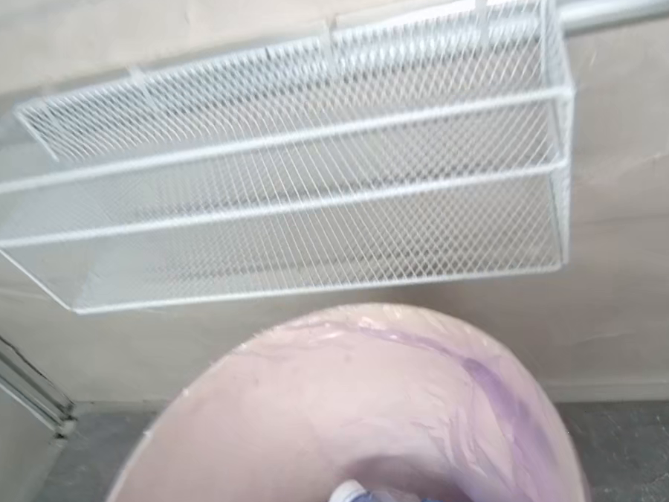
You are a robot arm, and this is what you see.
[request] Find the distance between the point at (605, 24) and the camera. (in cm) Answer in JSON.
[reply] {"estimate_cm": 32.5}
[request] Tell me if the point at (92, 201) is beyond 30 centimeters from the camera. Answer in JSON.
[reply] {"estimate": true}
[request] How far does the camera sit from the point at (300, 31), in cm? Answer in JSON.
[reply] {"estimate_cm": 38.9}
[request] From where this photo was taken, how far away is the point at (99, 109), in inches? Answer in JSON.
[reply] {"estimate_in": 17.2}
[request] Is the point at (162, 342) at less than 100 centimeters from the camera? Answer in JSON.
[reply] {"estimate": true}
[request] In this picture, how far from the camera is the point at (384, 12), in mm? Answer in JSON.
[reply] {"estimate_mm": 364}
